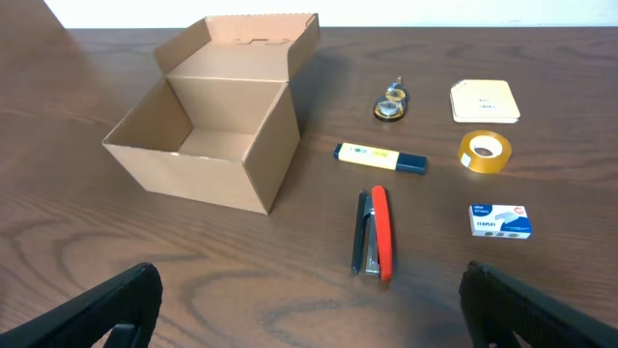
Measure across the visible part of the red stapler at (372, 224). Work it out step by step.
True size ≈ 9.4 cm
Endpoints: (372, 189), (372, 274)
Size in pixels = 274 − 189 = 85 px
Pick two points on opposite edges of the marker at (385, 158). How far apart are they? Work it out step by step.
True size ≈ 11.4 cm
Endpoints: (335, 150), (426, 165)
Size in pixels = √((426 − 335)² + (165 − 150)²) = 92 px
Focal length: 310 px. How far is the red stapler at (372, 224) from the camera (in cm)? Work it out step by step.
Distance from the camera = focal length × true size / size in pixels = 310 × 9.4 / 85 = 34.3 cm
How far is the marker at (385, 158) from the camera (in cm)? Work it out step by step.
Distance from the camera = focal length × true size / size in pixels = 310 × 11.4 / 92 = 38.4 cm
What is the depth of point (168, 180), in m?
0.390
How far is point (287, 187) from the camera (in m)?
0.409
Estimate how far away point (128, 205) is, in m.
0.432
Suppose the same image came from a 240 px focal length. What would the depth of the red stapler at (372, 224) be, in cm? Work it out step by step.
Distance from the camera = focal length × true size / size in pixels = 240 × 9.4 / 85 = 26.5 cm
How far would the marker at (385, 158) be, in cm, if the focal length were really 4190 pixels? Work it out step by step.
Distance from the camera = focal length × true size / size in pixels = 4190 × 11.4 / 92 = 519.2 cm
